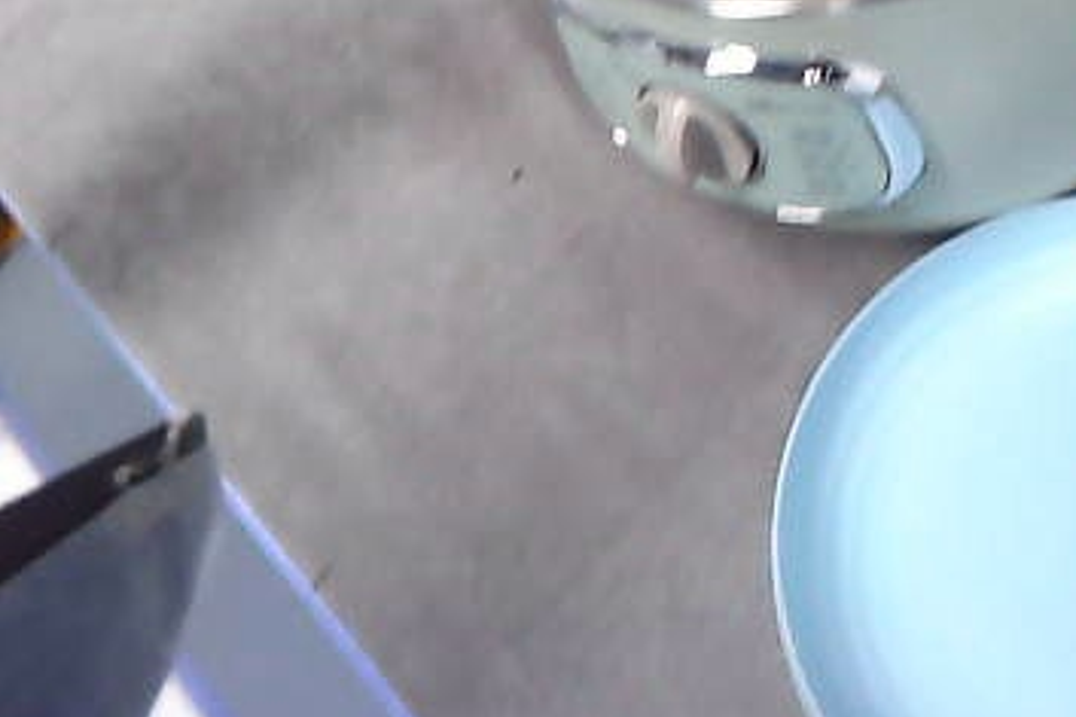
[request] In this photo, with respect to the knob, does the plate near (x=1001, y=669) appear left or right? Return JSON.
[reply] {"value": "right"}
[request] With respect to the plate near (x=1001, y=669), does the knob appear down or up in the frame? Return JSON.
[reply] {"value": "up"}
